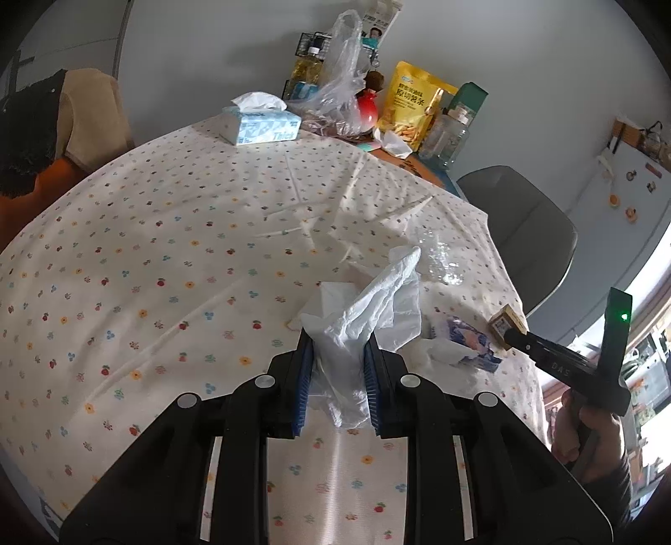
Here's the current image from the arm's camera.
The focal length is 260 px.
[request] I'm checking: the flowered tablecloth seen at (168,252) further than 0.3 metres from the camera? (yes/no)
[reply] No.
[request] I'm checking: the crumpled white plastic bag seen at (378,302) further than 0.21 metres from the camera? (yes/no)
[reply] No.
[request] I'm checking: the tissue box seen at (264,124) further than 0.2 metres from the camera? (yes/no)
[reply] Yes.
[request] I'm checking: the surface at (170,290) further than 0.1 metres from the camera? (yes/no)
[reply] Yes.
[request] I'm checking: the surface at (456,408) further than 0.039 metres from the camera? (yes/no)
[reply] Yes.
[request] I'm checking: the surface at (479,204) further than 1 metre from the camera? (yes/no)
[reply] No.
